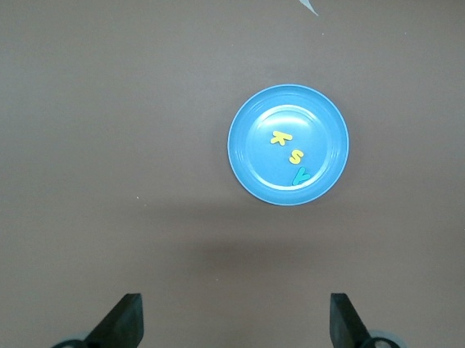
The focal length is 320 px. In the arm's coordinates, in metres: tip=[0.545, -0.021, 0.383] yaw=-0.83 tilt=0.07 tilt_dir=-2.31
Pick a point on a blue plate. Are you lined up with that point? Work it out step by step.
Blue plate: at (289, 142)
Spot straight below the gripper: (250, 182)
Gap right in the image ≈ 0.066 m
Gap up in the image ≈ 0.065 m
Image right, in the arm's axes = (cos(yaw), sin(yaw)) = (cos(-0.83), sin(-0.83)) = (0.675, -0.738)
Image up, in the arm's axes = (-sin(yaw), cos(yaw)) = (0.738, 0.675)
Move = gap right × image right + gap up × image up = 0.066 × (0.675, -0.738) + 0.065 × (0.738, 0.675) = (0.093, -0.005) m
New position = tip + move = (0.545, -0.021) + (0.093, -0.005) = (0.638, -0.026) m
Distance to move = √(0.093² + (-0.005)²) = 0.093 m
Lined up (within 0.02 m)? 0.093 ≥ 0.02, so no
